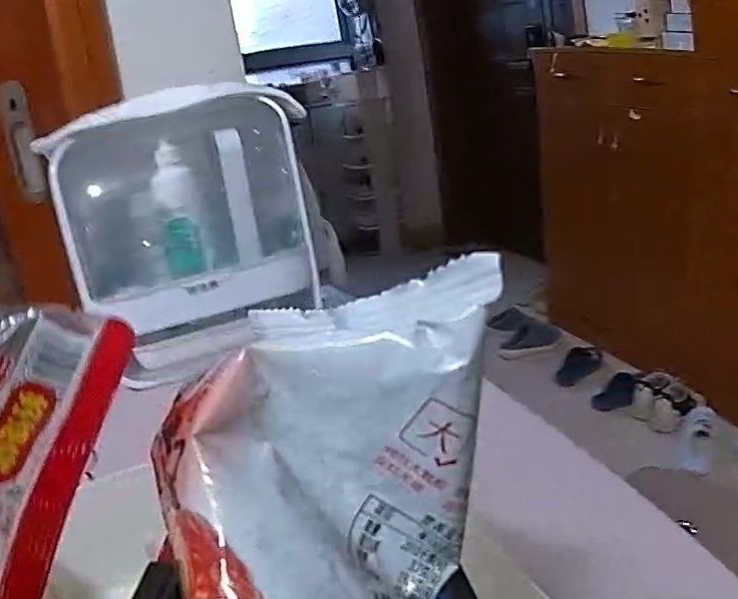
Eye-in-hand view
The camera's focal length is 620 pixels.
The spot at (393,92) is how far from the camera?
332 centimeters
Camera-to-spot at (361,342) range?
11 centimeters
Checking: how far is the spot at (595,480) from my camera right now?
42 centimeters
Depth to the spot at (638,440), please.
163 centimeters
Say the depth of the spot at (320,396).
11 centimeters
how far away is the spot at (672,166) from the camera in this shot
167 centimeters
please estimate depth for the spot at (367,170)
337 centimeters
